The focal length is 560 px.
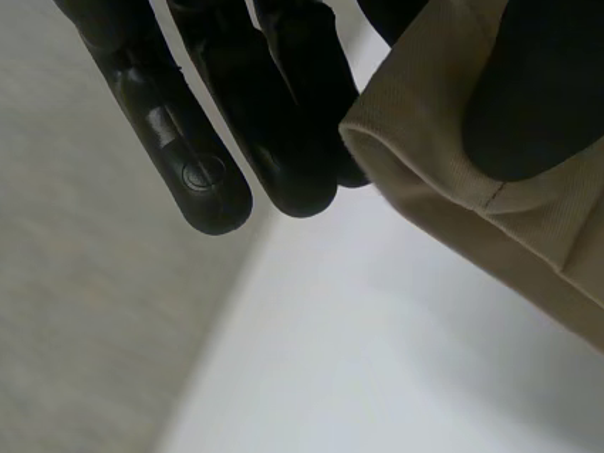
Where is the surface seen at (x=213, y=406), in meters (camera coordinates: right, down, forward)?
(-0.086, 0.178, 0.563)

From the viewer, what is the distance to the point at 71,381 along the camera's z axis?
2.085ft

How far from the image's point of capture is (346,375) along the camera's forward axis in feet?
1.303

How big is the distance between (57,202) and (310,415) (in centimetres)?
37.1

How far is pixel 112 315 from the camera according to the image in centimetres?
64.3

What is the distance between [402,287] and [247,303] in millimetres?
262

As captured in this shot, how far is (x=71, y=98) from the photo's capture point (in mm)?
608

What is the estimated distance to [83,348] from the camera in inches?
25.03

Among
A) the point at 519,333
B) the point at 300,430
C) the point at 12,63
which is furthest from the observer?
the point at 12,63

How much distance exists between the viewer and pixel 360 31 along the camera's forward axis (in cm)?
70.4

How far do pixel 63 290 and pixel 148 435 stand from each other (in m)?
0.195

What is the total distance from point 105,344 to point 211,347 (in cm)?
11.5

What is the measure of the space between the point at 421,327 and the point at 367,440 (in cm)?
7.9

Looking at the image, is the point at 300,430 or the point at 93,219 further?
the point at 93,219

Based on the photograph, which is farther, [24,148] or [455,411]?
[24,148]

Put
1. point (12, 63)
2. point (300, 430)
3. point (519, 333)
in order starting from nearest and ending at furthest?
point (519, 333) < point (300, 430) < point (12, 63)

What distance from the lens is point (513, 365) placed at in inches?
10.98

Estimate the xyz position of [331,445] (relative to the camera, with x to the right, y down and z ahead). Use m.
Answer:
(0.020, 0.146, 0.372)

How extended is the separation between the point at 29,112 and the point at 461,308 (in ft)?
1.597

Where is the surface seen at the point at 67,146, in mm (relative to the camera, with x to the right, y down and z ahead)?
(-244, -84, 612)

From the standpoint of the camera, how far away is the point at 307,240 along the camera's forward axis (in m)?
0.558

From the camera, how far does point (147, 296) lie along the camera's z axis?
2.141 feet

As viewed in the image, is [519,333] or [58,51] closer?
[519,333]
